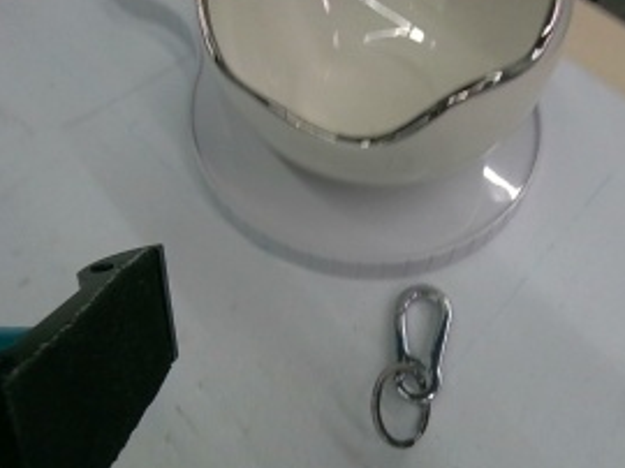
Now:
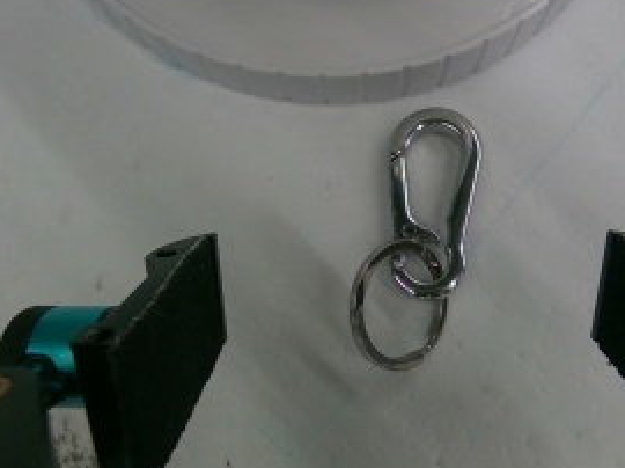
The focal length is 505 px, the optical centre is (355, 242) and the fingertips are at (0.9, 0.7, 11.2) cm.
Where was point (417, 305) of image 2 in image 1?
[410, 408]
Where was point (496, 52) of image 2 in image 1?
[460, 254]
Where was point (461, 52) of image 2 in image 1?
[439, 254]
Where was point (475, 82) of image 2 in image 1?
[449, 269]
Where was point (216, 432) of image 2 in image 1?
out of view
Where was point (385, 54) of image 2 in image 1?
[395, 252]
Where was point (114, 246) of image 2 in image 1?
[217, 357]
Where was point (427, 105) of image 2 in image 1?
[419, 282]
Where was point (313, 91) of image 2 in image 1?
[351, 271]
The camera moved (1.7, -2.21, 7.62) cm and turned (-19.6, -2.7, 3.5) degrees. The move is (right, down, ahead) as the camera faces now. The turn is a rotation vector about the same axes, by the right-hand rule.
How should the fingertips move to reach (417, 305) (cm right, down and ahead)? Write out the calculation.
Same point in image 1: (410, 408)
Lens distortion: small
Corrected for the turn = (410, 408) rotated by (19.6, 2.7, -3.5) degrees = (436, 226)
Shift in y = 226 - 305 = -79 px
Pixels from centre = 226 - 242 = -16 px
Depth = (focal length * move down - pixels from centre * move ahead) / shift = (505 * (-2.21) - (-16) * 7.62) / (-79) = (-1116.05 - (-121.92)) / (-79) = -994.13 / (-79) = 12.6 cm
Right of the camera = (x - centre x) * depth / focal length = (417 - 355) * 12.6 / 505 = 1.5 cm
Down from the camera = (y - centre y) * depth / focal length = (305 - 242) * 12.6 / 505 = 1.6 cm
Offset = (right, down, depth) - fingertips = (1.5, 1.6, 12.6) - (0.9, 0.7, 11.2) = (0.6, 0.9, 1.4) cm
Between the fingers? maybe
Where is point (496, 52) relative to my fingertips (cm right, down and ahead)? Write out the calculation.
Same point in image 1: (460, 254)
Lens distortion: small
Corrected for the turn = (460, 254) rotated by (19.6, 2.7, -3.5) degrees = (487, 67)
Shift in y = 67 - 52 = 15 px
Pixels from centre = 67 - 242 = -175 px
Depth = (focal length * move down - pixels from centre * move ahead) / shift = (505 * (-2.21) - (-175) * 7.62) / 15 = (-1116.05 - (-1333.5)) / 15 = 217.45 / 15 = 14.5 cm
Right of the camera = (x - centre x) * depth / focal length = (496 - 355) * 14.5 / 505 = 4.0 cm
Down from the camera = (y - centre y) * depth / focal length = (52 - 242) * 14.5 / 505 = -5.5 cm
Offset = (right, down, depth) - fingertips = (4.0, -5.5, 14.5) - (0.9, 0.7, 11.2) = (3.1, -6.2, 3.3) cm
Between the fingers? no
